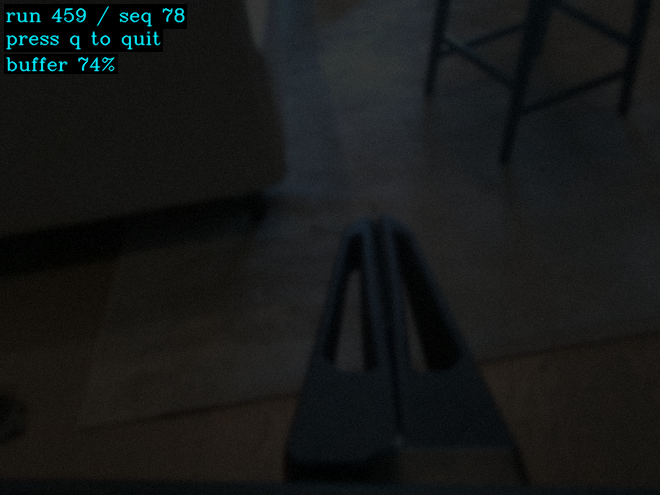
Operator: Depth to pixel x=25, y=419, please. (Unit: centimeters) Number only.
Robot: 83.0
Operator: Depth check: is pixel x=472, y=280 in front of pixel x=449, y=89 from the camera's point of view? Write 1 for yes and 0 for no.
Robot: 1
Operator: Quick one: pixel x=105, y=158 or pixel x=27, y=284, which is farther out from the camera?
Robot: pixel x=27, y=284
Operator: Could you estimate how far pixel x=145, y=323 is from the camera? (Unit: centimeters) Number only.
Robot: 91.7
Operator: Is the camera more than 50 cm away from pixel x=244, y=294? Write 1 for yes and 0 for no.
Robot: 1
